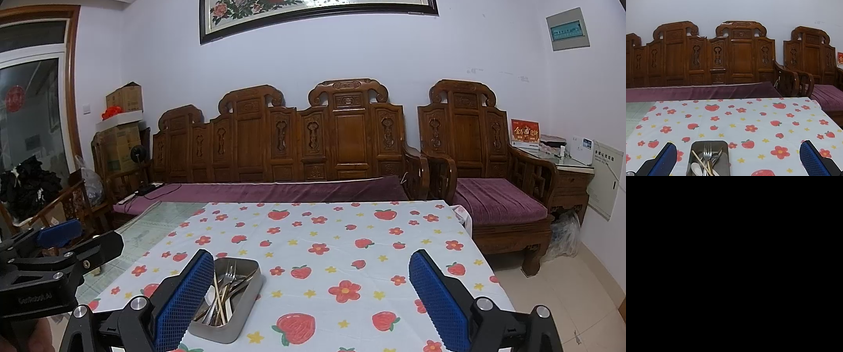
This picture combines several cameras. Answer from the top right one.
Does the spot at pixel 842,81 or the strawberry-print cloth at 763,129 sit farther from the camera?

the spot at pixel 842,81

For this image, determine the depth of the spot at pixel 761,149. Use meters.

0.524 meters

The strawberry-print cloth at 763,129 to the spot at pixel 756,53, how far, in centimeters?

105.8 centimeters

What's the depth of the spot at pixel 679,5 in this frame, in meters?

1.410 meters

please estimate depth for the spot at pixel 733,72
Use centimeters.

155.3 centimeters

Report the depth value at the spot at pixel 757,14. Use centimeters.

148.5 centimeters

